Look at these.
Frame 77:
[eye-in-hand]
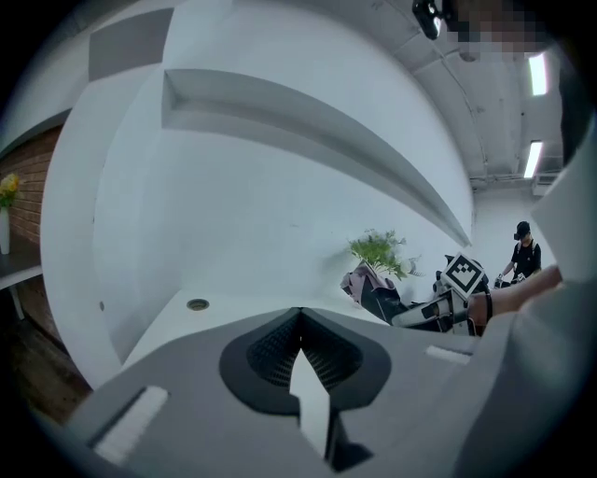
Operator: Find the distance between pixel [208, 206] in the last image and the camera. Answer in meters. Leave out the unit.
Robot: 0.408
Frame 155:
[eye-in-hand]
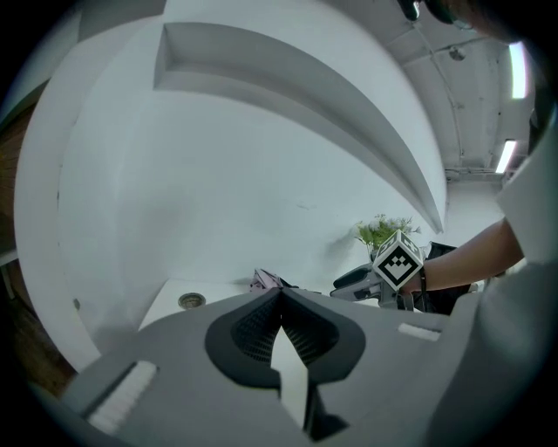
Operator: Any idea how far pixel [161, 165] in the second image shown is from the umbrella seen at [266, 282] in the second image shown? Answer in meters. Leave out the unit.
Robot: 0.412
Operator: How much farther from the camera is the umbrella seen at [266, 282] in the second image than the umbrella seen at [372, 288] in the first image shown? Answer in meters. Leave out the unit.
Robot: 0.059
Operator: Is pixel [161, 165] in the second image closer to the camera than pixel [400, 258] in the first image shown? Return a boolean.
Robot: true
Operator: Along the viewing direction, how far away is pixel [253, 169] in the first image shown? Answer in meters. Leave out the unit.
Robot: 0.448
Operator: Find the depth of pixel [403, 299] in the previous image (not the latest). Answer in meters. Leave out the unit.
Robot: 0.911
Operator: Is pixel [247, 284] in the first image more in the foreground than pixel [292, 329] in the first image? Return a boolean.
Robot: false
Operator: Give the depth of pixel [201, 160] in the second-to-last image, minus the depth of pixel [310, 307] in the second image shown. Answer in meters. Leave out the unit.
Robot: 0.306
